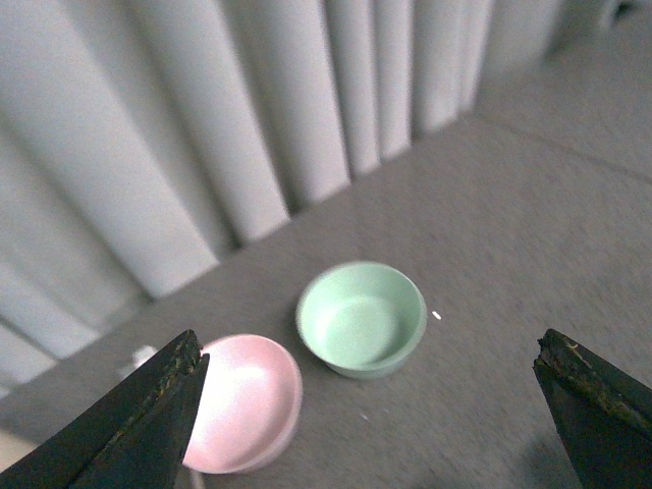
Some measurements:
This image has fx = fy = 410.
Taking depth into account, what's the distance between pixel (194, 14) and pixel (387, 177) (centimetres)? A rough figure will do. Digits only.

35

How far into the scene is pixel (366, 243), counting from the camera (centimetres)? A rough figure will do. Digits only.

52

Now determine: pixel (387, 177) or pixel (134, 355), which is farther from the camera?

pixel (387, 177)

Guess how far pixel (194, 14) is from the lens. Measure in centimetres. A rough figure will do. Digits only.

34

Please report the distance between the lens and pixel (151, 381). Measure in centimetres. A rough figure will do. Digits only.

8

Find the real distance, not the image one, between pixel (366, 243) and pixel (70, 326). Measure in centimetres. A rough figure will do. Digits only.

36

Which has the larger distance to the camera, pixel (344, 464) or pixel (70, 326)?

pixel (70, 326)

